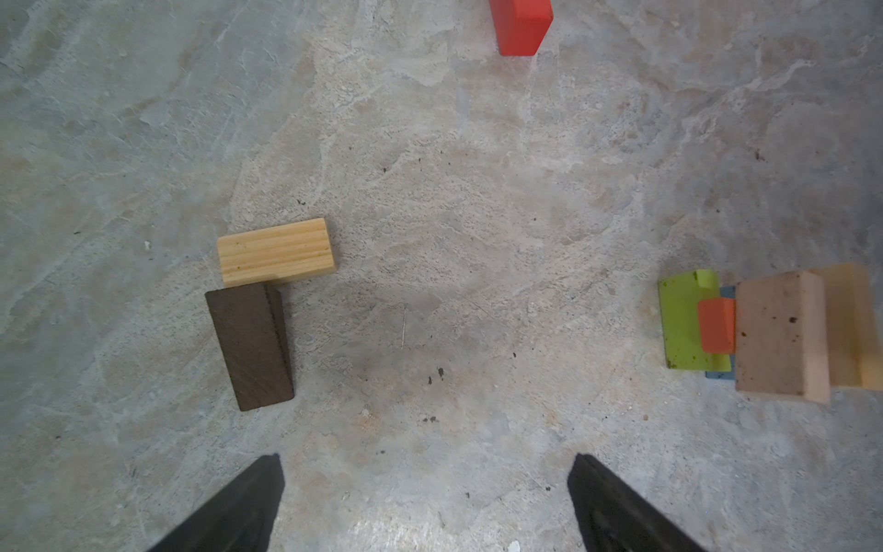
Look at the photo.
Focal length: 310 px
Input: fingertips to the tan block under 6 cm?
Output: no
